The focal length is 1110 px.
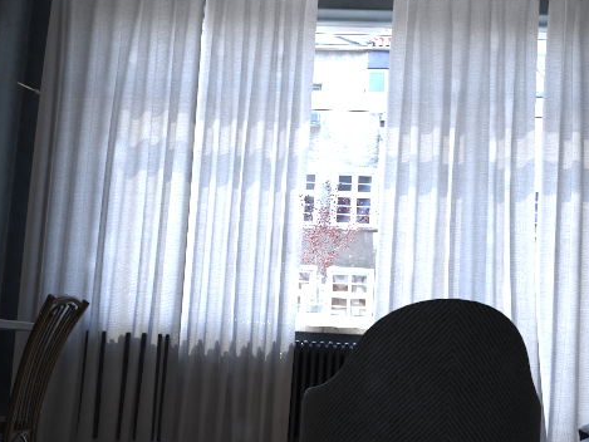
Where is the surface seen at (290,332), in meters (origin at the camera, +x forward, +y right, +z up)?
(6.26, -0.02, -0.62)

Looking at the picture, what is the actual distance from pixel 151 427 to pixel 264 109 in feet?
6.22

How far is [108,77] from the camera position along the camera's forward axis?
21.9 feet

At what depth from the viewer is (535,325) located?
236 inches

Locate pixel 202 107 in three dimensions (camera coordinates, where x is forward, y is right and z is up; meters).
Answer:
(6.52, -0.52, 0.66)

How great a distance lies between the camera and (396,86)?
6333 mm

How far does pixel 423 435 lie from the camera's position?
8.78ft

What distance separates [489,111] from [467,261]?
856 millimetres

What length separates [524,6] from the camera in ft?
20.4

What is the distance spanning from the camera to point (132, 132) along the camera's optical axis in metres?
6.56

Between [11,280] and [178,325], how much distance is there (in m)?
1.12

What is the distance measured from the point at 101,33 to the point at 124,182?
91 cm

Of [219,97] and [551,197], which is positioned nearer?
[551,197]

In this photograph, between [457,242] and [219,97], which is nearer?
[457,242]

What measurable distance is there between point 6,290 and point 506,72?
319 cm

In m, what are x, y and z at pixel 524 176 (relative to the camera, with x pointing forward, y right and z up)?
(6.10, 1.28, 0.25)

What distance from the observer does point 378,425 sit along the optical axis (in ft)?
8.88

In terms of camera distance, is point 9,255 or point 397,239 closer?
point 397,239

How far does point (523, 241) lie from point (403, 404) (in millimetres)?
3510

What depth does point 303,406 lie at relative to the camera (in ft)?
9.64

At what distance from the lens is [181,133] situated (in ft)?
21.5
